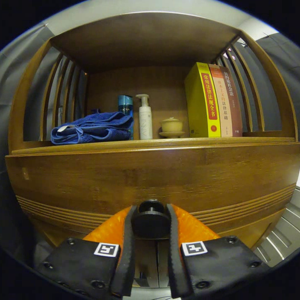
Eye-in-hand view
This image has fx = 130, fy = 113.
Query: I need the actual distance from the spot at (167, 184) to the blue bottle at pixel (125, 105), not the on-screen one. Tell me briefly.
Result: Straight line: 41.2cm.
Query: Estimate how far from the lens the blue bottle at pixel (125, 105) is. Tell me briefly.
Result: 47.2cm or so.
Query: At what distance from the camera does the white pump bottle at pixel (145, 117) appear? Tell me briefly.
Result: Roughly 49.5cm.
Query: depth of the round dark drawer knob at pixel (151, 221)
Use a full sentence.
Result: The round dark drawer knob at pixel (151, 221) sits about 10.8cm away.
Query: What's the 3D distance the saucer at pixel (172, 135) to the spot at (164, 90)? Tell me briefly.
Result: It comes to 23.9cm.
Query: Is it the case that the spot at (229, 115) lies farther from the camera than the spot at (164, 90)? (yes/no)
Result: no
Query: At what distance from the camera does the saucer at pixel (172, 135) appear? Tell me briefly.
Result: Roughly 46.8cm from the viewpoint.
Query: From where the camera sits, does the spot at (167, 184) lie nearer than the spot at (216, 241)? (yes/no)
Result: no
